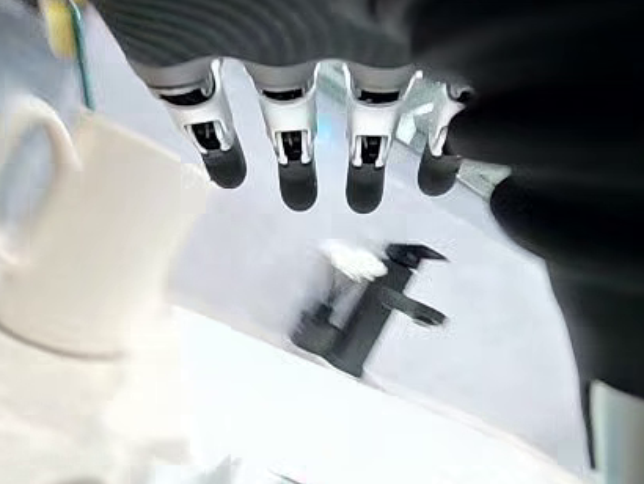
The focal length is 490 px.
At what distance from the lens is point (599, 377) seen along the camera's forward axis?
0.07m

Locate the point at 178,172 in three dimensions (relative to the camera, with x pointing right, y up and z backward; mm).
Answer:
(-74, 35, -257)

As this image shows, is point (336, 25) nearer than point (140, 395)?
Yes

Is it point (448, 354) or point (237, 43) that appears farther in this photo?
point (448, 354)

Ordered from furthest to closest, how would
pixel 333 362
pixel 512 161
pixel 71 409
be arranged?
pixel 333 362 → pixel 71 409 → pixel 512 161

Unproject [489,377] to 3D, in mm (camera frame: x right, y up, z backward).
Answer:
(250, -204, -706)

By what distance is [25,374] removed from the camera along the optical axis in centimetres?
21.4

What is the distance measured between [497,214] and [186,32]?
58 mm

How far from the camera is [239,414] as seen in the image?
29.6 centimetres

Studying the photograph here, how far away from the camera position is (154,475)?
0.19 meters

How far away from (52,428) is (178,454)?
0.174ft

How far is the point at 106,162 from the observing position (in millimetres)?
244

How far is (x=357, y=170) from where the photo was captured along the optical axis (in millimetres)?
169

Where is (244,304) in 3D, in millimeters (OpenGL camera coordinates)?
(-93, -76, -581)

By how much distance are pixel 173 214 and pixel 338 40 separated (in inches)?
7.86

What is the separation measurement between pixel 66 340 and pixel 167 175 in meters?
0.10

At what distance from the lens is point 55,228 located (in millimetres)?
245

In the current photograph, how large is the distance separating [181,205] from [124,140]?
0.04m

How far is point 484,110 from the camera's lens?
0.06 meters

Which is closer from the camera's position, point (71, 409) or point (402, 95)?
point (402, 95)

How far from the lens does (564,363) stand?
74.9 centimetres

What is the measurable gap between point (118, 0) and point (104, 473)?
16.2 cm

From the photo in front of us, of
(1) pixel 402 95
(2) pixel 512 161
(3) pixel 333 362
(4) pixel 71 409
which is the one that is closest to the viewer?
(2) pixel 512 161
